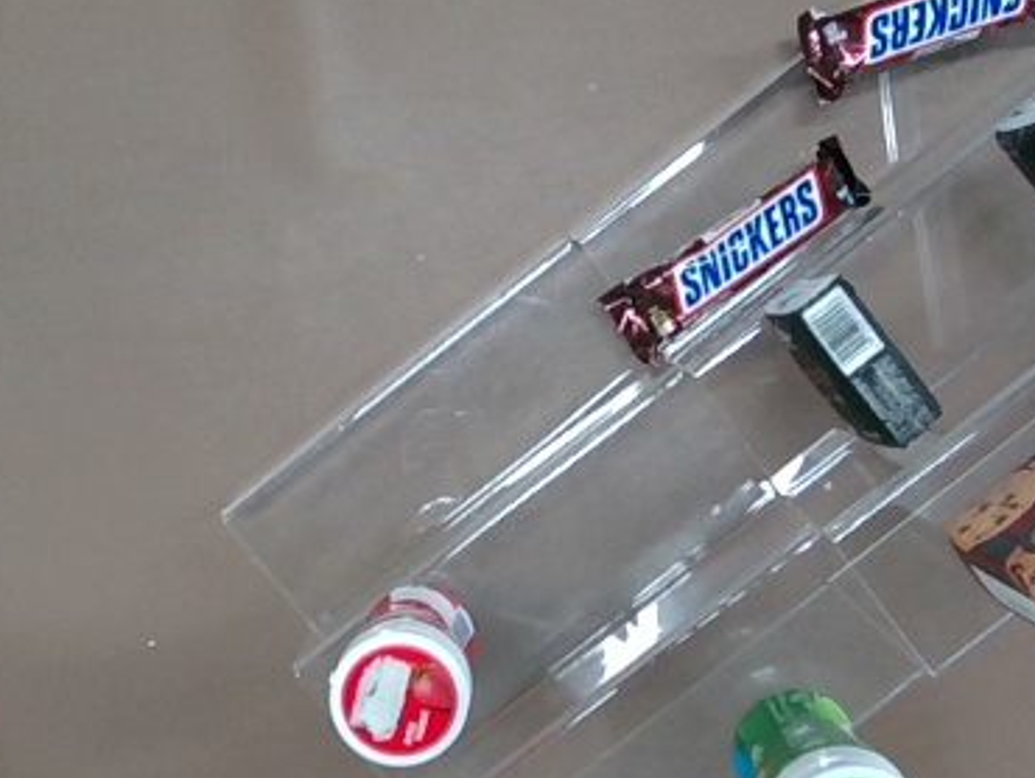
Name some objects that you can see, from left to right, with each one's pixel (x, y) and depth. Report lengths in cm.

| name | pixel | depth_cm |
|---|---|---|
| brown candy bar | [658, 303] | 49.9 |
| small black box | [829, 331] | 42.9 |

